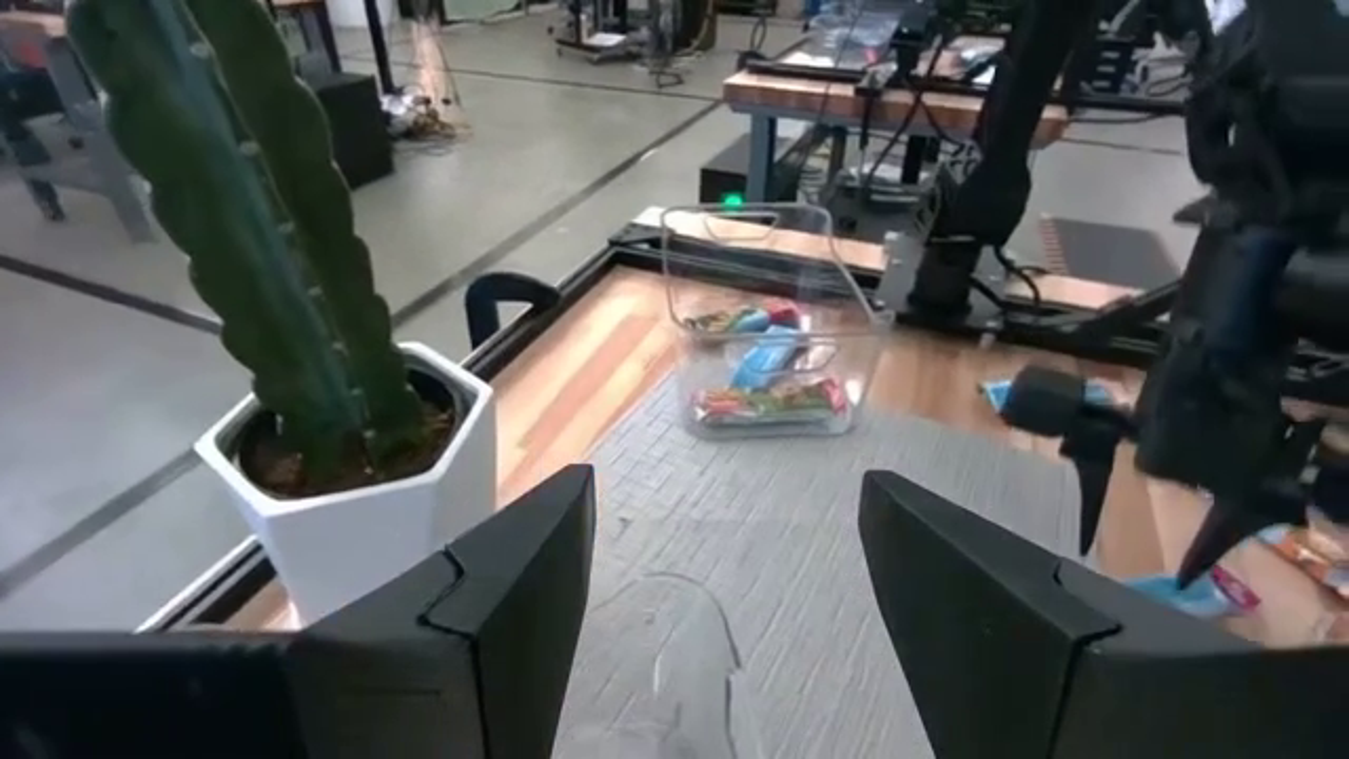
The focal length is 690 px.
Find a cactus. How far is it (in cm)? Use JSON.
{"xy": [218, 127], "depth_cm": 23.9}
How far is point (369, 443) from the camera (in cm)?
34.9
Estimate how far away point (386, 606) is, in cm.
6.2
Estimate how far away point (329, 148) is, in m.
0.279
